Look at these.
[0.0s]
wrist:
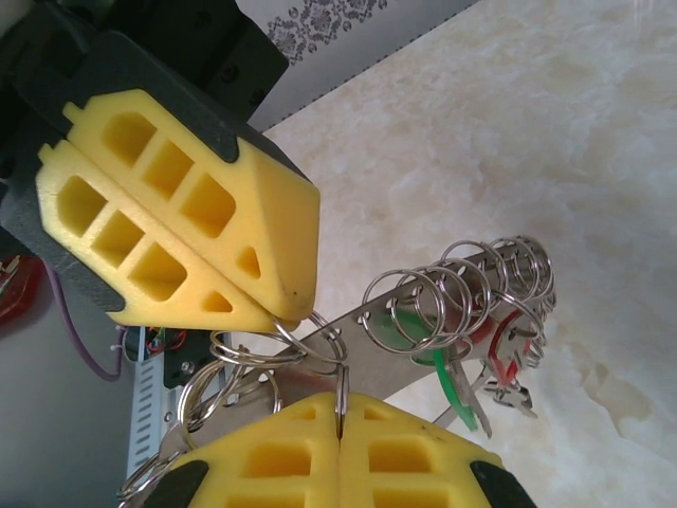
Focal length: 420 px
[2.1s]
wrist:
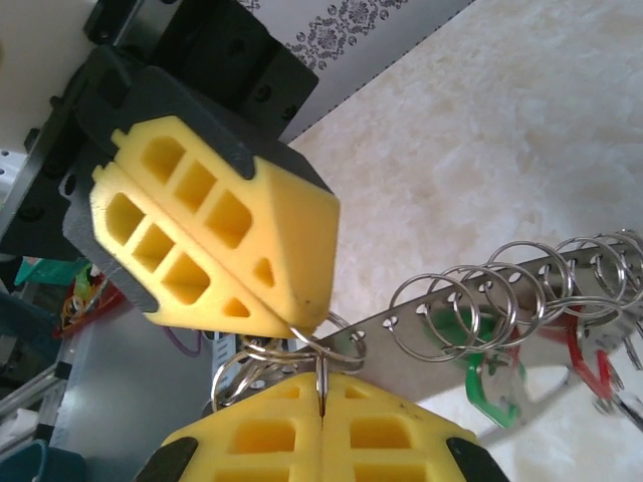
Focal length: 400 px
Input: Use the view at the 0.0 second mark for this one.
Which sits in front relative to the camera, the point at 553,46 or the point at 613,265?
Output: point at 613,265
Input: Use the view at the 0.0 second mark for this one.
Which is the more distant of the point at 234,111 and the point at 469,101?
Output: point at 469,101
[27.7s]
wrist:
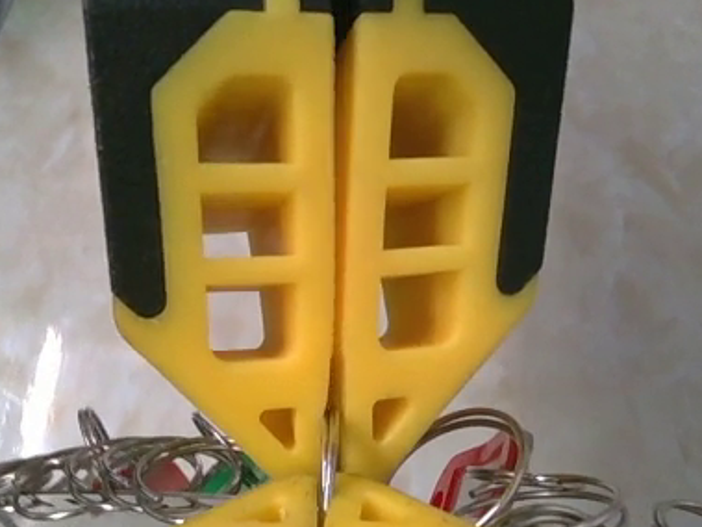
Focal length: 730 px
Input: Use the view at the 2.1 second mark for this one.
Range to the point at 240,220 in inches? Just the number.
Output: 3.8
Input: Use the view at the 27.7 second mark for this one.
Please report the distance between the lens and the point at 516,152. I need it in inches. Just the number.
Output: 3.6
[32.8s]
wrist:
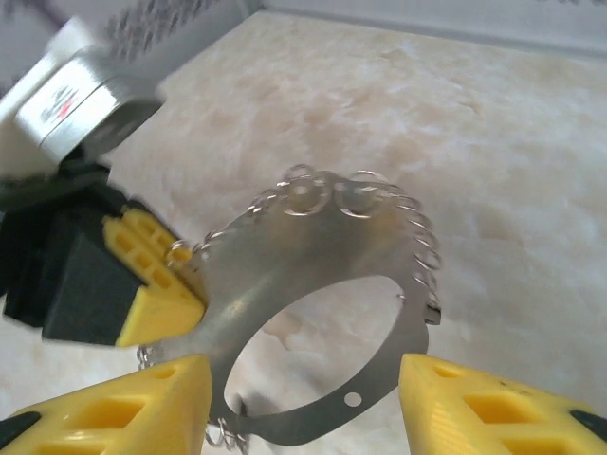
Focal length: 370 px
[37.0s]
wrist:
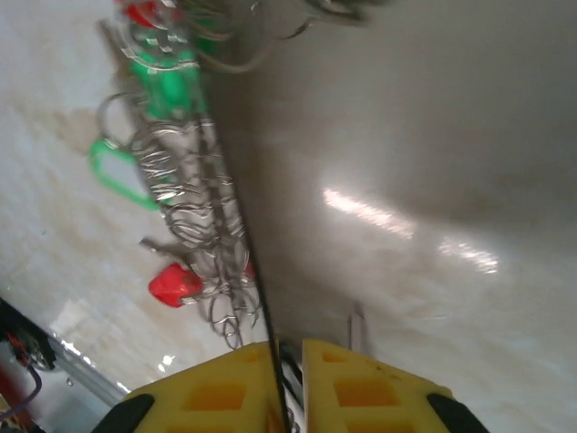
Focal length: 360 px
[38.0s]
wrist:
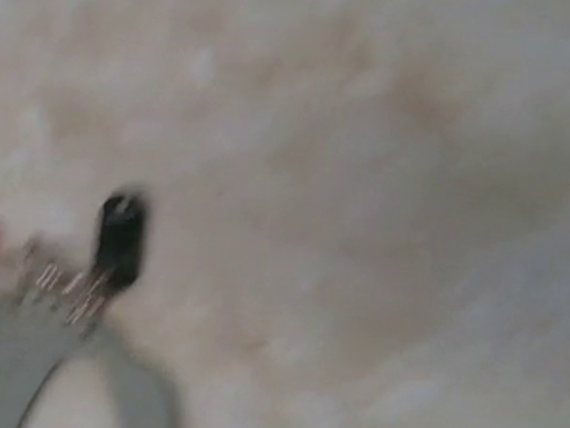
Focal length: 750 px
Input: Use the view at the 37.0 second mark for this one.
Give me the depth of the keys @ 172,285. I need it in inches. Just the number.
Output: 7.5
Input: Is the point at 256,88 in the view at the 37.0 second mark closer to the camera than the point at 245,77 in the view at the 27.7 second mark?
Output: Nope
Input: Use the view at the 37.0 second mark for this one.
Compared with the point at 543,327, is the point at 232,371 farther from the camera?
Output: Nope
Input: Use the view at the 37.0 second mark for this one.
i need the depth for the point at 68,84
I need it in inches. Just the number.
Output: 6.4
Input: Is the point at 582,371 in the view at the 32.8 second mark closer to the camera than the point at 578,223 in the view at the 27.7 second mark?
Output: Yep
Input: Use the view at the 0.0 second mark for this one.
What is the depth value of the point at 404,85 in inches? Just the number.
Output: 21.3
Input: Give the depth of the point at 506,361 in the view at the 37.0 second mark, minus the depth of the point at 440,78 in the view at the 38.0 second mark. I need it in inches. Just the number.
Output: -8.9
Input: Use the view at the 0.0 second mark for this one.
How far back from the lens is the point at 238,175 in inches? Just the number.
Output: 3.4
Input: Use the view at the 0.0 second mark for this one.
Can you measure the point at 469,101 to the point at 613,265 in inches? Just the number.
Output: 9.9
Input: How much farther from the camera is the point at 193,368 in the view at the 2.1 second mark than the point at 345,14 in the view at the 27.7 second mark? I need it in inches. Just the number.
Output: 16.8
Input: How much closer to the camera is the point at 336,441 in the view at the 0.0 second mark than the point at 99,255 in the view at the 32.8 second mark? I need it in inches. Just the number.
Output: 3.3
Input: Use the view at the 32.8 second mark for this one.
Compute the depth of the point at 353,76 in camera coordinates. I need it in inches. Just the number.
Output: 19.9
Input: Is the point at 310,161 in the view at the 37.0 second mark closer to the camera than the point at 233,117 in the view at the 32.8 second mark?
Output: Yep
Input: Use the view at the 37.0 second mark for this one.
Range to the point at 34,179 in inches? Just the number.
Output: 8.9
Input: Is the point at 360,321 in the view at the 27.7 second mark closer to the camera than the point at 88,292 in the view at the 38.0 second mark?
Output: Yep
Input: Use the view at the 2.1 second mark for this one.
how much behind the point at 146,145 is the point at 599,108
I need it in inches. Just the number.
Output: 10.0
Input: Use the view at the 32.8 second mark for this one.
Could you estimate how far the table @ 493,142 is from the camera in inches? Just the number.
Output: 14.5
